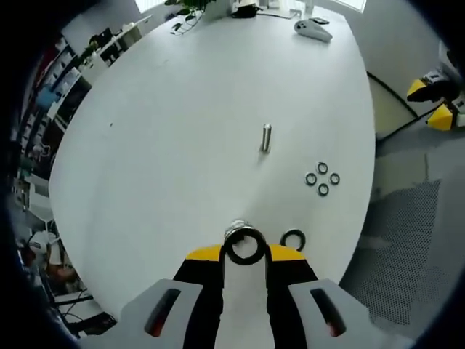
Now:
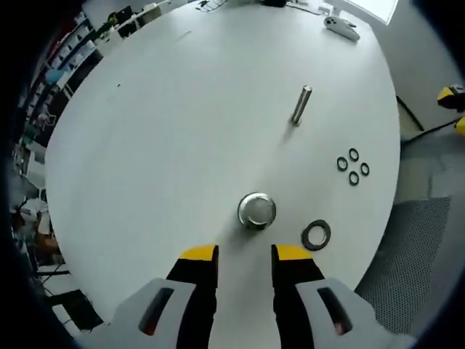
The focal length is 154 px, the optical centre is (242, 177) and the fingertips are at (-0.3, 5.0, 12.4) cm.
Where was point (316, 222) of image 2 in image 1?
[291, 232]
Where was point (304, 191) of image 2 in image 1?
[278, 208]
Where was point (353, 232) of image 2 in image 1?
[328, 235]
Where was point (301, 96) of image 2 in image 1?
[264, 132]
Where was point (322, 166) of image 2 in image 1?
[292, 184]
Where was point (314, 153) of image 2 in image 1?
[284, 175]
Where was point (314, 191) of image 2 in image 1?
[287, 207]
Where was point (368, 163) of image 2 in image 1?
[338, 172]
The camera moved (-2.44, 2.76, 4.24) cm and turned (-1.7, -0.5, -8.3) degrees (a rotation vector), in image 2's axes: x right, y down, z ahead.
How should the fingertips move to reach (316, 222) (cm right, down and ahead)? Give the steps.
Same point in image 1: (291, 232)
Lens distortion: too large to triangulate
Depth: about 15.0 cm
Right of the camera: about 8.0 cm
Down from the camera: about 4.9 cm
From the fingertips = (right, down, depth) - fingertips = (8.0, 4.9, 15.0) - (-0.3, 5.0, 12.4) = (8.3, -0.1, 2.6) cm
Would the fingertips close on that exact spot? no
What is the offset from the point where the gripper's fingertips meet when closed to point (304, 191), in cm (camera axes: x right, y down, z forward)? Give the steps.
Same point in image 1: (278, 208)
Lens distortion: too large to triangulate
Depth: about 15.9 cm
Right of the camera: about 6.8 cm
Down from the camera: about 1.5 cm
From the fingertips = (right, down, depth) - fingertips = (6.8, 1.5, 15.9) - (-0.3, 5.0, 12.4) = (7.1, -3.5, 3.5) cm
Would the fingertips close on that exact spot? no
